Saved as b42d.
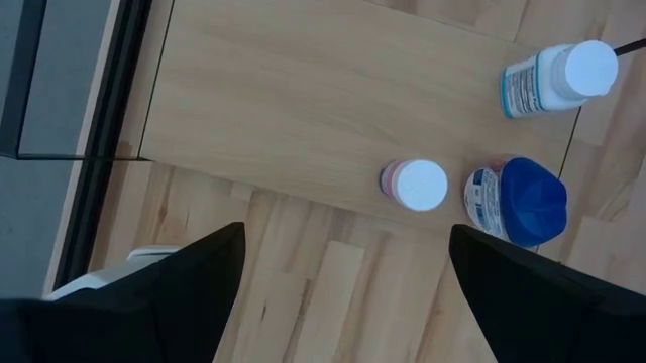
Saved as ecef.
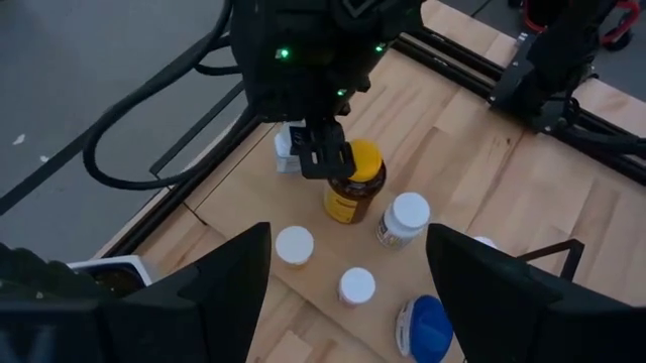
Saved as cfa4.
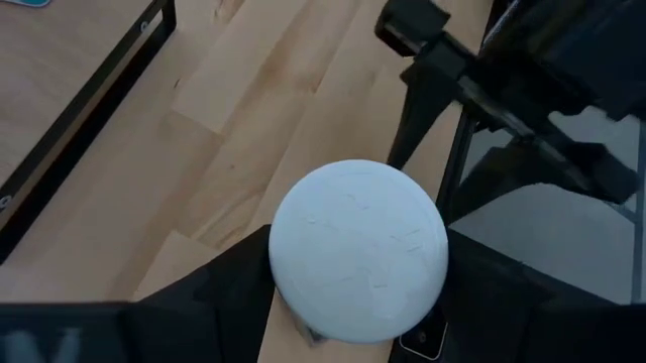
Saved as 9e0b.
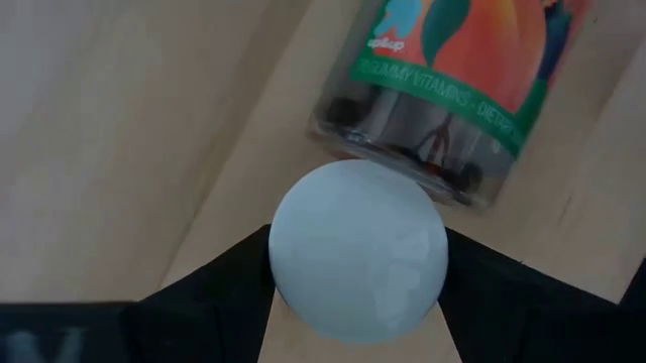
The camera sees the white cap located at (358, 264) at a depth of eighty-four millimetres.
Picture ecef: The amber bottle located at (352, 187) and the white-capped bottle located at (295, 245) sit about ninety-nine millimetres from each other.
